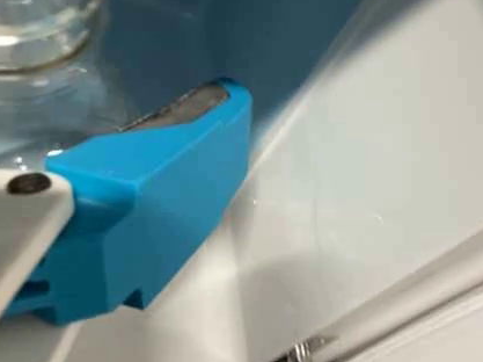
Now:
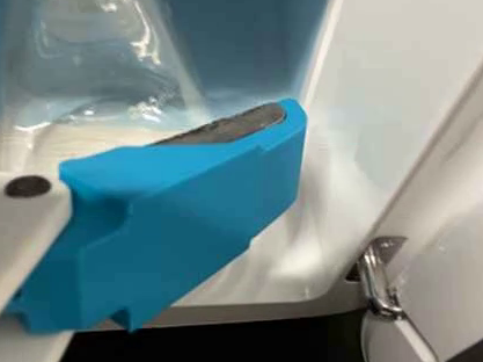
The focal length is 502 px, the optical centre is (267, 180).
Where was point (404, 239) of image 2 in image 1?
[335, 338]
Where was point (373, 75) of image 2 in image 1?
[334, 191]
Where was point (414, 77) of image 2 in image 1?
[383, 216]
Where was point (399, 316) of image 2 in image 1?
out of view
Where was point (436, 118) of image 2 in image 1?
[403, 265]
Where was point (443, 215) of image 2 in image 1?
[383, 333]
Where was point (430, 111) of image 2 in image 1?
[398, 256]
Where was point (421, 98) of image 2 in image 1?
[388, 239]
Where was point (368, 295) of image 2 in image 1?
out of view
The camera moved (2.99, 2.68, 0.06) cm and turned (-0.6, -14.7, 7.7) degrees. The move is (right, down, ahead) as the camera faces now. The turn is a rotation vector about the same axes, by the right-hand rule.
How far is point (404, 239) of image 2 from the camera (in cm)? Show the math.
In image 1: (335, 338)
Lens distortion: small
Corrected for the turn = (335, 338) rotated by (0.6, 14.7, -7.7) degrees = (496, 324)
Shift in x = 496 - 404 = 92 px
Pixels from centre = 496 - 267 = 229 px
Depth = (focal length · move right - pixels from centre · move ahead) / shift = (502 · 2.99 - 229 · 0.06) / 92 = (1500.98 - 13.74) / 92 = 1487.24 / 92 = 16.2 cm
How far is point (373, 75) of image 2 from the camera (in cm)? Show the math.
In image 1: (334, 191)
Lens distortion: small
Corrected for the turn = (334, 191) rotated by (0.6, 14.7, -7.7) degrees = (473, 167)
Shift in x = 473 - 373 = 100 px
Pixels from centre = 473 - 267 = 206 px
Depth = (focal length · move right - pixels from centre · move ahead) / shift = (502 · 2.99 - 206 · 0.06) / 100 = (1500.98 - 12.36) / 100 = 1488.62 / 100 = 14.9 cm
